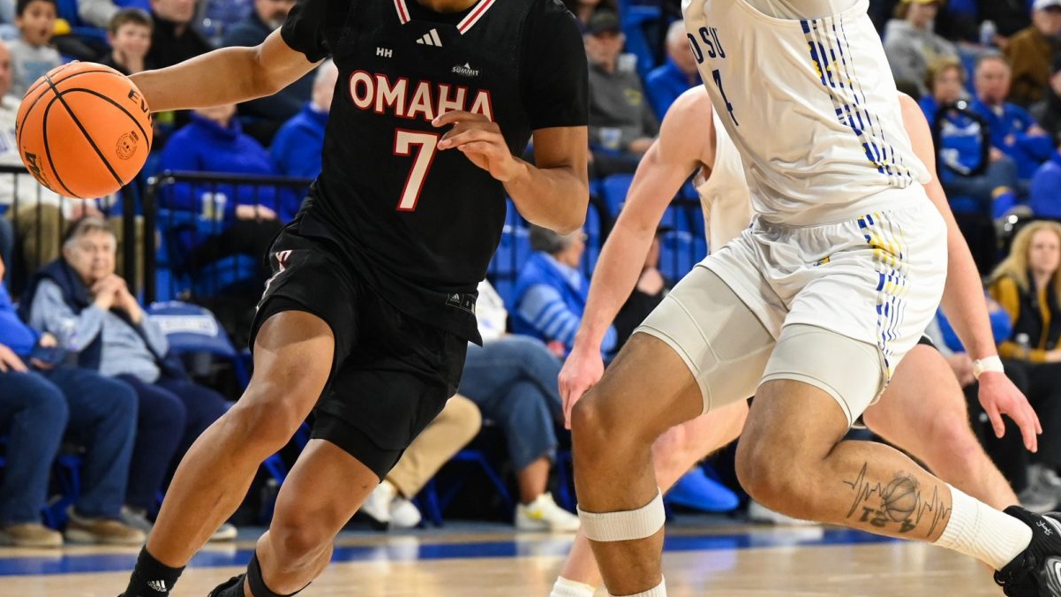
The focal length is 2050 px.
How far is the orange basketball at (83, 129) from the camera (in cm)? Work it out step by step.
Opposite edges: (15, 129), (152, 129)
True size ≈ 29.6 cm
Apparent size = 152 − 15 = 137 px
Distance from the camera = focal length × true size ÷ apparent size = 2050 × 29.6 ÷ 137 = 442.9 cm
